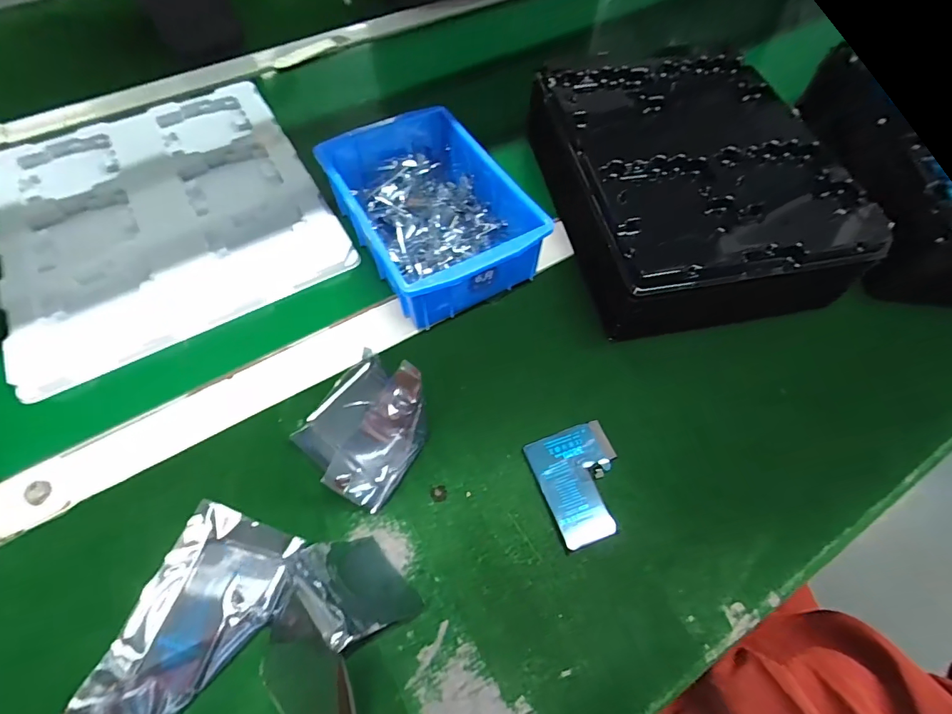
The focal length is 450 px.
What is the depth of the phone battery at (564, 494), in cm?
31.4
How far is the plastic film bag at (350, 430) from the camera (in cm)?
31.5
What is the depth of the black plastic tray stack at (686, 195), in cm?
41.0
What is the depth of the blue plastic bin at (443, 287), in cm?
40.0
